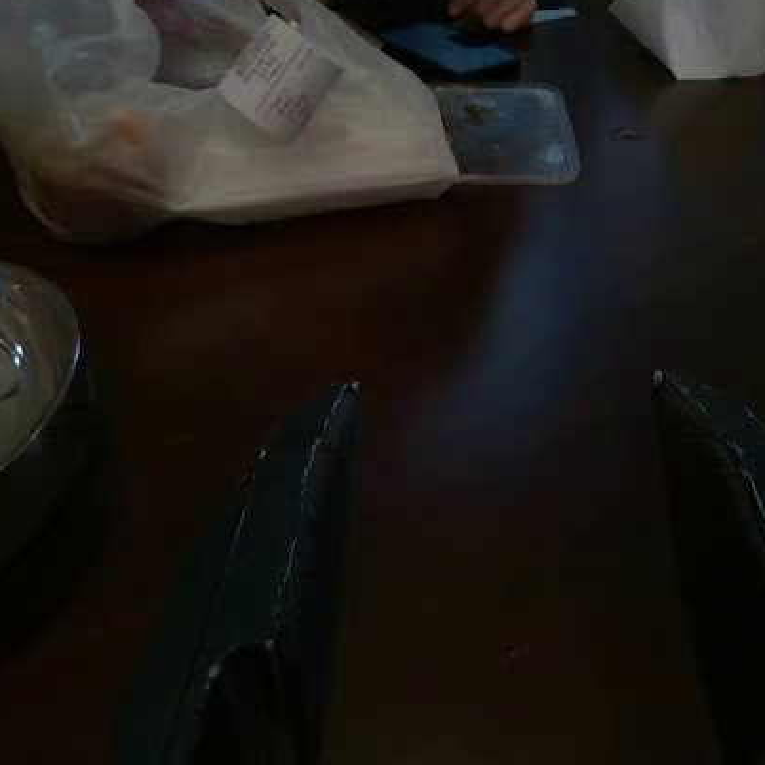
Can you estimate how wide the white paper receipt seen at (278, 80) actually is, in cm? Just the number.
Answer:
5.1
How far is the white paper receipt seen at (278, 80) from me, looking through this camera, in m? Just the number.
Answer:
0.417
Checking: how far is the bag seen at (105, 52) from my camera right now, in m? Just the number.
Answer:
0.446
